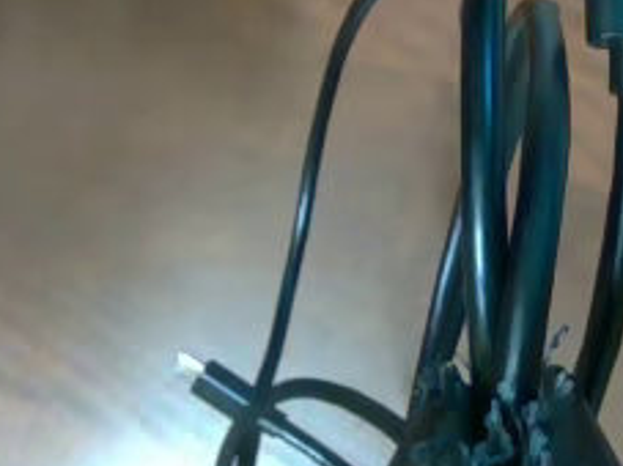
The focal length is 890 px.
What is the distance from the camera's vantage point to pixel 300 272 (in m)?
0.380

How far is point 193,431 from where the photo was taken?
38.3cm

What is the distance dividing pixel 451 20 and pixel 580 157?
8.2 cm

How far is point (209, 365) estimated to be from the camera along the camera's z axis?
384 millimetres

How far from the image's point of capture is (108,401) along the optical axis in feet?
1.284

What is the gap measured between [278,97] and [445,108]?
0.072m

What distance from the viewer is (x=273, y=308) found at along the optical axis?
0.381m

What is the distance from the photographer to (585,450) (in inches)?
2.96

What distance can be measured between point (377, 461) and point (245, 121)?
0.495ft

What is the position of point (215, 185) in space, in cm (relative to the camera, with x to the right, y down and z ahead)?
(-3.8, -2.1, 39.1)

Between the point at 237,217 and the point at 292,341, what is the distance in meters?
0.056

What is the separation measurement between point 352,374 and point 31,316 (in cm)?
13.6

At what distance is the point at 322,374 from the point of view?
375mm

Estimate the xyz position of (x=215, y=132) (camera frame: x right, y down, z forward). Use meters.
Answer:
(-0.039, -0.043, 0.393)

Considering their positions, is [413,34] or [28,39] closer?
[413,34]

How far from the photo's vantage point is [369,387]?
37.0cm

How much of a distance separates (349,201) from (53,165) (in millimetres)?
129

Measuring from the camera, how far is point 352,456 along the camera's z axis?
36.9 centimetres

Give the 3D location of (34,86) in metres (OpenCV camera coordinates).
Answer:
(-0.118, -0.065, 0.412)
